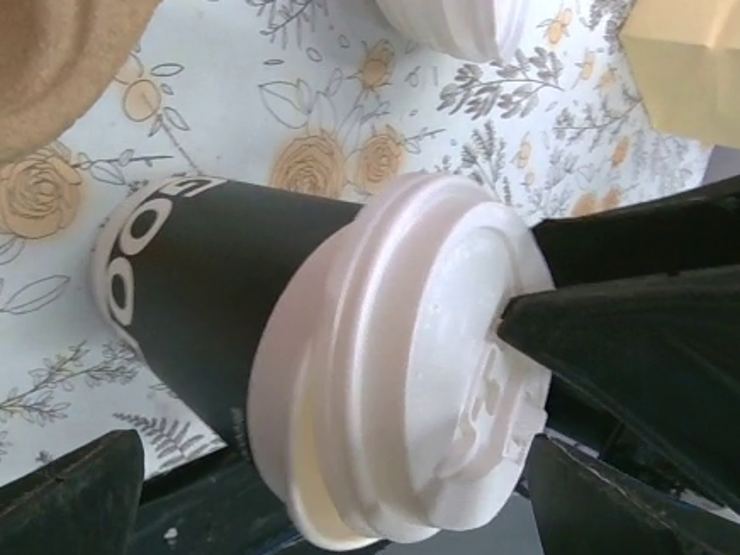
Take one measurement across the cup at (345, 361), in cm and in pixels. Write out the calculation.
Actual size ≈ 10.4 cm
Opposite edges: (149, 365), (526, 359)
Apparent size = √((526 − 149)² + (365 − 359)²) = 377 px
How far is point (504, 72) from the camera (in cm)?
32.3
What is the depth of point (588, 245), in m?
0.190
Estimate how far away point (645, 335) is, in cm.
15.4
